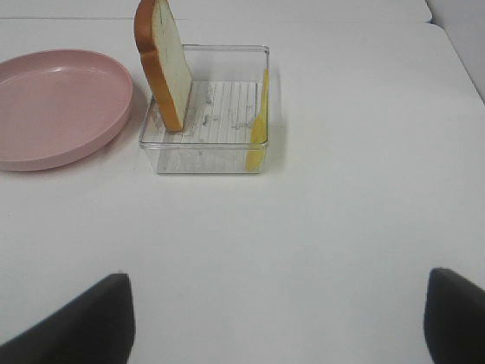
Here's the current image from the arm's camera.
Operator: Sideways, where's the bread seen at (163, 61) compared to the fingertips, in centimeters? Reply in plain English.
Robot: The side offset from the fingertips to the bread seen at (163, 61) works out to 11.1 centimeters left.
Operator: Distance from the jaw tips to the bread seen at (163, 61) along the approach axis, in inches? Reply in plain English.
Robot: The approach-axis offset between the TCP and the bread seen at (163, 61) is 14.6 inches.
